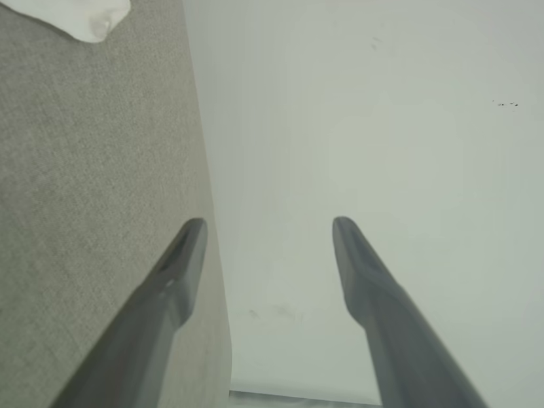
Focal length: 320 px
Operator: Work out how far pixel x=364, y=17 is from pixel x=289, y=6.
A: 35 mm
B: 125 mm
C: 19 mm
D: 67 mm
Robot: B
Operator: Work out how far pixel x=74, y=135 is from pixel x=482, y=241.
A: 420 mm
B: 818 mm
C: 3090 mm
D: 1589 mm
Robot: B
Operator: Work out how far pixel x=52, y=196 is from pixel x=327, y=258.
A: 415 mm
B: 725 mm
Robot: B
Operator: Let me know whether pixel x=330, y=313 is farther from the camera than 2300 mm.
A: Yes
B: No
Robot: B
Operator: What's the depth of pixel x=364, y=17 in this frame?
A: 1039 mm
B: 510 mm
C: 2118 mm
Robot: B
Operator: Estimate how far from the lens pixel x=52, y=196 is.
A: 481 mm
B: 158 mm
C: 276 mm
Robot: B
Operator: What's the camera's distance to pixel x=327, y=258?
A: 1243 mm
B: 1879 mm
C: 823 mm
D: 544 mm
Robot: C
